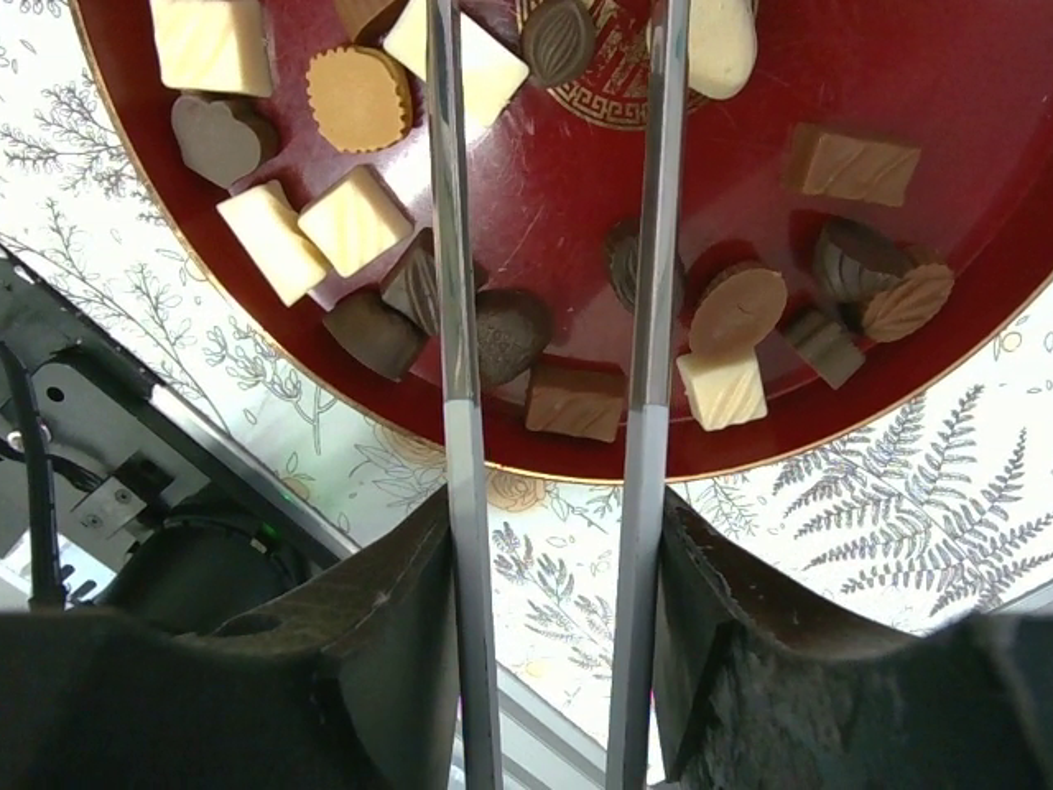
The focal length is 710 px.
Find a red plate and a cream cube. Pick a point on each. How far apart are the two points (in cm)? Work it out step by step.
Red plate: pixel (1027, 89), depth ≈ 21.7 cm
Cream cube: pixel (352, 221), depth ≈ 21.9 cm
Gap across the image ≈ 21.2 cm
Depth gap = 21.9 − 21.7 = 0.2 cm
Straight-line distance = √(gap across the image² + depth gap²) = √(21.2² + 0.2²) = 21.2 cm
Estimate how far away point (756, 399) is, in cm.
24.7
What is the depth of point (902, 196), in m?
0.216
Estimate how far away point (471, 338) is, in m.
0.109
